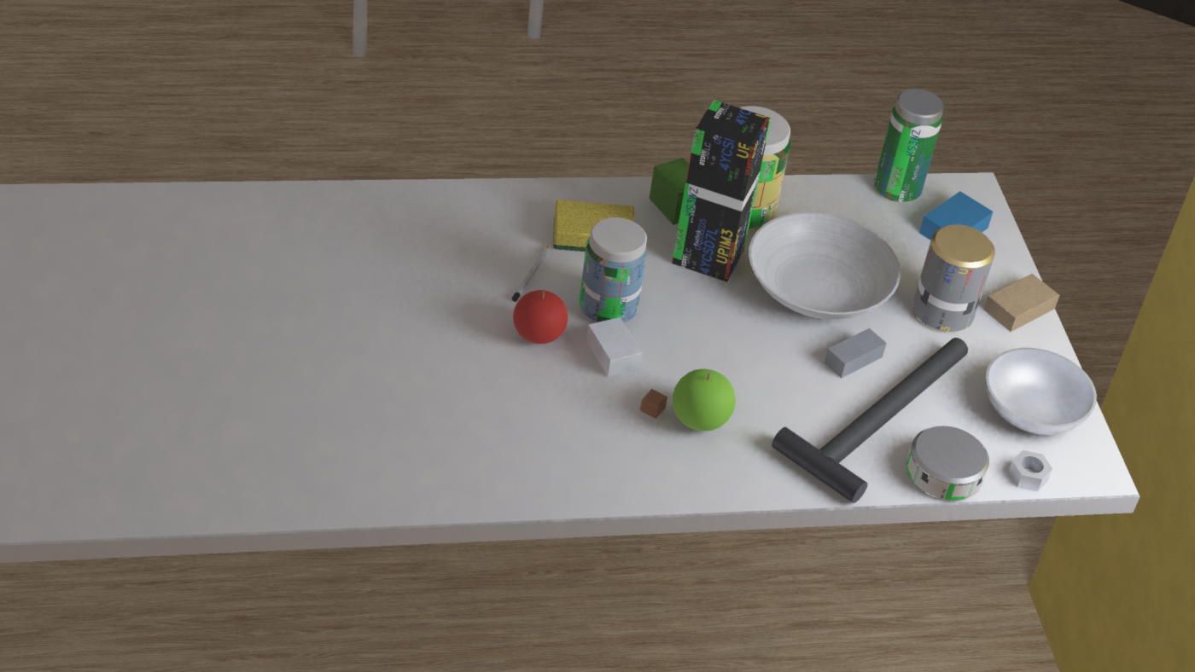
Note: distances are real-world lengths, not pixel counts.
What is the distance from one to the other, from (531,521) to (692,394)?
0.228 meters

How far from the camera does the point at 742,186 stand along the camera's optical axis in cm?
221.4

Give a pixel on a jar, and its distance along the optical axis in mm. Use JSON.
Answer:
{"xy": [613, 269], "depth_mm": 2174}

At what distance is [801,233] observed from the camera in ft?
7.737

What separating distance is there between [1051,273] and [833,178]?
1.425 meters

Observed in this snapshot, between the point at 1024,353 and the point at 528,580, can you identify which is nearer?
the point at 1024,353

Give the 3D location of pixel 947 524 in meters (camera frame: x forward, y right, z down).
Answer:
(3.275, 0.588, 0.317)

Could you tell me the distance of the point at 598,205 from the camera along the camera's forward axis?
2348mm

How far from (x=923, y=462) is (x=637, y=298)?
1.243ft

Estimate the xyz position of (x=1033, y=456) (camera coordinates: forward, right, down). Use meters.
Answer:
(2.128, 0.475, 0.132)

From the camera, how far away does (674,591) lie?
122.48 inches

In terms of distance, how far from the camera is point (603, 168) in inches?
152.32

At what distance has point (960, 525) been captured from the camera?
327.7cm

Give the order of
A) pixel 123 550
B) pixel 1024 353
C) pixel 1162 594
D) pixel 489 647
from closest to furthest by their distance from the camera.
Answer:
pixel 123 550
pixel 1024 353
pixel 1162 594
pixel 489 647

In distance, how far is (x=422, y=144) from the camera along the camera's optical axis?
12.678 ft

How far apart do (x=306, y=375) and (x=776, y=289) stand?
1.849 feet

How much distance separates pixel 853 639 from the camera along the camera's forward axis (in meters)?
3.079

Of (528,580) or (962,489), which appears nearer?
(962,489)

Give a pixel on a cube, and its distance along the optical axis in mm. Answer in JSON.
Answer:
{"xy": [653, 403], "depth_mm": 2126}
